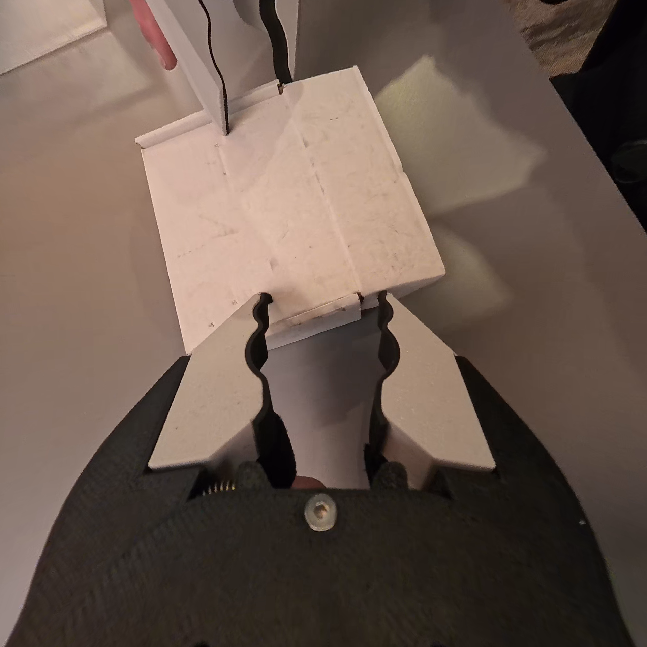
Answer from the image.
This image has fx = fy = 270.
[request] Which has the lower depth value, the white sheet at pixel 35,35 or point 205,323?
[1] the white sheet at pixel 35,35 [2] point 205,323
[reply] 2
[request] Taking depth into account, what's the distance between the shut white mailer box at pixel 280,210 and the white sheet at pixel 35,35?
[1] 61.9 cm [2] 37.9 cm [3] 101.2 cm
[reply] 2
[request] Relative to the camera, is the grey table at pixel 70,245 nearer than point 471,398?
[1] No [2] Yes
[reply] 1
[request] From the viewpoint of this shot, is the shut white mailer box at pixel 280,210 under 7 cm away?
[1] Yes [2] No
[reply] 2
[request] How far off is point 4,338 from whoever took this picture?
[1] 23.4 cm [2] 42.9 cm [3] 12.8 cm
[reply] 1
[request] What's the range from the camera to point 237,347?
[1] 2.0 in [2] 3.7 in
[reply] 2
